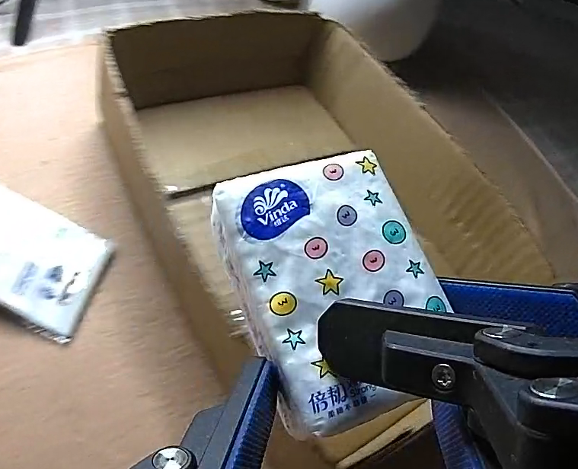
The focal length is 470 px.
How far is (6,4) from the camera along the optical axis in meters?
0.339

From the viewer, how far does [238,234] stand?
0.113 m

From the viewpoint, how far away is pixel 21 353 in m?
0.186

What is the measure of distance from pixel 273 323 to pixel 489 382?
0.055 metres

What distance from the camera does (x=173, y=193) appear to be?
0.256 metres

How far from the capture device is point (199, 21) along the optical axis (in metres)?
0.267

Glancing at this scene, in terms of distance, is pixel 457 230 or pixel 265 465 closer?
pixel 265 465

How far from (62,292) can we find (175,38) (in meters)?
0.163

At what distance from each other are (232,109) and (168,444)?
0.709ft

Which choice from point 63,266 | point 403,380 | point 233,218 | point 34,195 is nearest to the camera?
point 403,380

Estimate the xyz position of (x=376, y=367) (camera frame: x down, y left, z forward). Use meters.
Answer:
(0.028, -0.018, 0.093)

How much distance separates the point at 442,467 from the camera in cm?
20.4

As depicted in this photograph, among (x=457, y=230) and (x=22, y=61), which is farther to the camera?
(x=22, y=61)

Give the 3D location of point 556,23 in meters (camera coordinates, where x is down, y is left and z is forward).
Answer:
(-0.439, -0.531, 0.774)

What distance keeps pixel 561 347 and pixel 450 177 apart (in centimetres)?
21.7

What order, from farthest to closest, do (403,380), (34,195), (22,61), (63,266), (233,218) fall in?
1. (22,61)
2. (34,195)
3. (63,266)
4. (233,218)
5. (403,380)

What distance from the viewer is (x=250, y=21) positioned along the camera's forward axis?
0.288m

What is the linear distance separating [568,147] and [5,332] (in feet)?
1.738

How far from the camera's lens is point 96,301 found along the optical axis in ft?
0.698

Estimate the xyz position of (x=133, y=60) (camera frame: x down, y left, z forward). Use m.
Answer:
(-0.104, 0.096, 0.260)

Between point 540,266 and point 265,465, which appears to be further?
point 540,266

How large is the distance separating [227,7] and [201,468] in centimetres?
43.0

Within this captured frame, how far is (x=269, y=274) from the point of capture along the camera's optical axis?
0.110 meters
